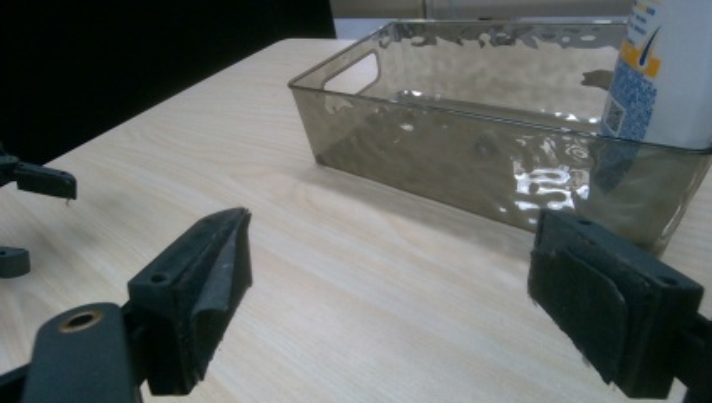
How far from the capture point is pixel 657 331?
0.206 feet

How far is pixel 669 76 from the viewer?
0.465 feet

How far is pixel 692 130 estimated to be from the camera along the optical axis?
0.144 m

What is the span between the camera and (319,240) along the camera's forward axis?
0.262m

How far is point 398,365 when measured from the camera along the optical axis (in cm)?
18.3

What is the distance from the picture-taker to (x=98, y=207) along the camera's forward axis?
0.360 meters

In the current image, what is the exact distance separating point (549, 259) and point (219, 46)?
127.5 cm

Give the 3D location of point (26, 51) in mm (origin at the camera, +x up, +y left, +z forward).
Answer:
(312, 684, 754)

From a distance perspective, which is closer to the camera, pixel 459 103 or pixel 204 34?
pixel 459 103

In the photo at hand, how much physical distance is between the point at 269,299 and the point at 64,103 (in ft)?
2.950

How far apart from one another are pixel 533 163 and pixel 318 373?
157mm

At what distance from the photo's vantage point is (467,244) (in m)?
0.233

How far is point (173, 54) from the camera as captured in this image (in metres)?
1.028

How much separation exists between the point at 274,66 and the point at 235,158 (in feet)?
0.866

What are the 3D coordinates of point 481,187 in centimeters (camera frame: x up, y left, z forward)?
(0.9, -7.8, 22.7)

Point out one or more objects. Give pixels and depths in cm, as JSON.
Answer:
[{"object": "bottle", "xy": [664, 69], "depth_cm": 14.3}, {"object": "bin", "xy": [471, 160], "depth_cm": 21.8}]

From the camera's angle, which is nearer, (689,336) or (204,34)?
(689,336)

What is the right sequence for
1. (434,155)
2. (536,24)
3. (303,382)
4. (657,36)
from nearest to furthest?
(657,36) → (303,382) → (434,155) → (536,24)
